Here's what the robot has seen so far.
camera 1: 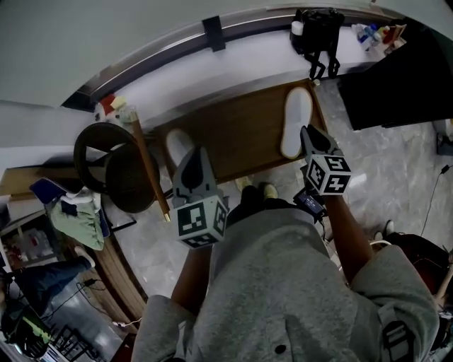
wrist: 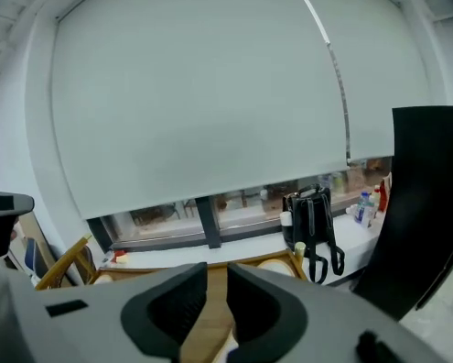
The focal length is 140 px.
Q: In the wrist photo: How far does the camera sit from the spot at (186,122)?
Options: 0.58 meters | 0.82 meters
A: 0.58 meters
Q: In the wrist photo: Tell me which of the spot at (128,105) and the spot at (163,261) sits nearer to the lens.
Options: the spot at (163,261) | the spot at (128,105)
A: the spot at (128,105)
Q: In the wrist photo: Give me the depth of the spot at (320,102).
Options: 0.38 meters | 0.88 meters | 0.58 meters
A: 0.58 meters
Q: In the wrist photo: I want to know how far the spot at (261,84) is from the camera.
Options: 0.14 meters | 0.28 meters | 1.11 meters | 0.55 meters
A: 0.55 meters
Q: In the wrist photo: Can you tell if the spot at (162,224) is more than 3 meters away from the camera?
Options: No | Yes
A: No
